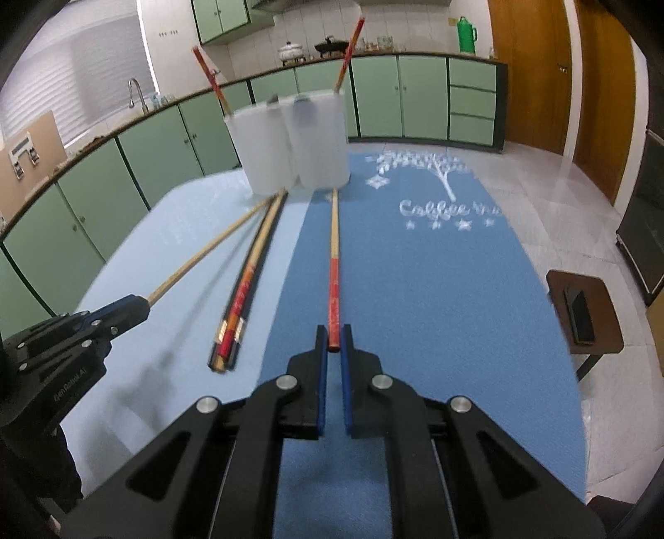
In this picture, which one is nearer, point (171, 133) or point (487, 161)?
point (171, 133)

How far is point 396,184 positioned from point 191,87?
2557mm

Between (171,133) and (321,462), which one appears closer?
(321,462)

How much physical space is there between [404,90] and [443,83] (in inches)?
12.32

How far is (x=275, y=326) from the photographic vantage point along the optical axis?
183 millimetres

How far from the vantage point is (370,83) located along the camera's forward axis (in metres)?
1.536

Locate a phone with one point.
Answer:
[581, 314]

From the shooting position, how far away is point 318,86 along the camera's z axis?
1.651 meters

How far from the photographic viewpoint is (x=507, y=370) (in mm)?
128

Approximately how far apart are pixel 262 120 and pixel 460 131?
1.922 meters

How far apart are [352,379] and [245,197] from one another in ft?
1.086

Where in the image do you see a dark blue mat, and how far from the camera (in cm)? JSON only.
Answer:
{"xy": [435, 290], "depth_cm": 18.3}

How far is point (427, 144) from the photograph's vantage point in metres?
1.758

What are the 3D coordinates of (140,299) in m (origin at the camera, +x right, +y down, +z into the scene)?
(-0.138, 0.020, 0.143)

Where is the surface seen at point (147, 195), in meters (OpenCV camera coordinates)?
(-1.115, -0.453, 1.182)

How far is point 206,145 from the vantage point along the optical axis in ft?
4.952

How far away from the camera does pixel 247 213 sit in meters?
0.293

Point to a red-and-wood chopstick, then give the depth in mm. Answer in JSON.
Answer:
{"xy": [335, 265], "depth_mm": 204}

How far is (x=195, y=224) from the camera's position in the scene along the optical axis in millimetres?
319

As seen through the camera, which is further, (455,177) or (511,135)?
(511,135)
